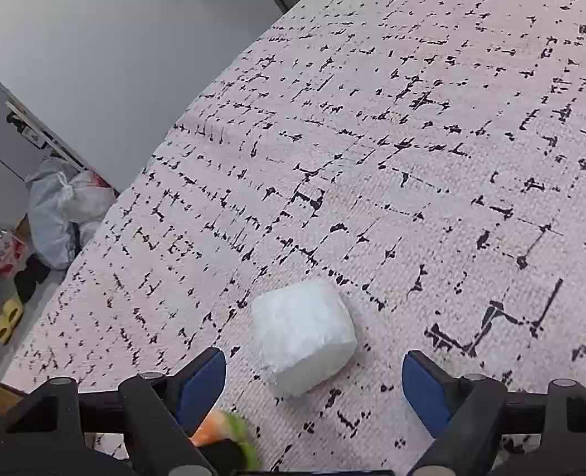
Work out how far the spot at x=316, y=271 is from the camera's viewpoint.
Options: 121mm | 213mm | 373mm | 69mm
213mm
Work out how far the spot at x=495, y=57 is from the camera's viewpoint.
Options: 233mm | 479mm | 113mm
233mm
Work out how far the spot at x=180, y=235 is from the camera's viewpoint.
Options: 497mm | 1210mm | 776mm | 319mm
319mm
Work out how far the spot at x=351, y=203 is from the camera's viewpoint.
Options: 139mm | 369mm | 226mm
226mm
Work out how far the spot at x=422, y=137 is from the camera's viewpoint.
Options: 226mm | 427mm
226mm
